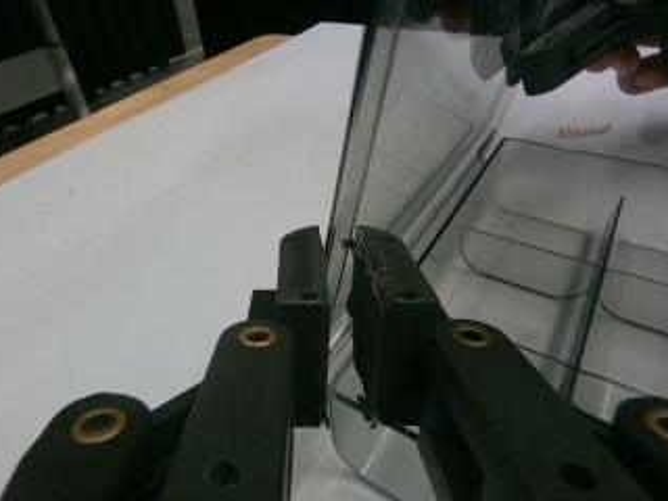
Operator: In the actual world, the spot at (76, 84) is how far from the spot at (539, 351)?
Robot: about 177.6 cm
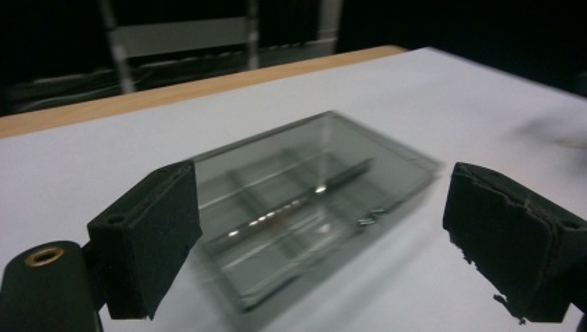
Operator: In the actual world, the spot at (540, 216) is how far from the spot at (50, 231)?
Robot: about 28.5 cm
